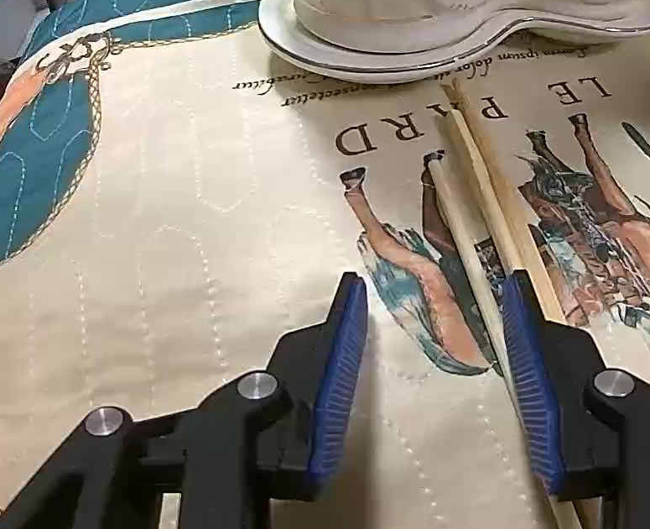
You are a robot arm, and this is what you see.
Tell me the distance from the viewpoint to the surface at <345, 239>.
Around 14.6 cm.

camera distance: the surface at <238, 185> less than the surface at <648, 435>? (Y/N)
N.

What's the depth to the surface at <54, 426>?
Around 12.0 cm.

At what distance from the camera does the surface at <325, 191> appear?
Around 15.7 cm.

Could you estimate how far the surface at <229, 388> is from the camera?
Around 8.7 cm.

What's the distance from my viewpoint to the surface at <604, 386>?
Around 7.4 cm.

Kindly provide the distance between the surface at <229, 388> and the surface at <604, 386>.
Around 6.2 cm.

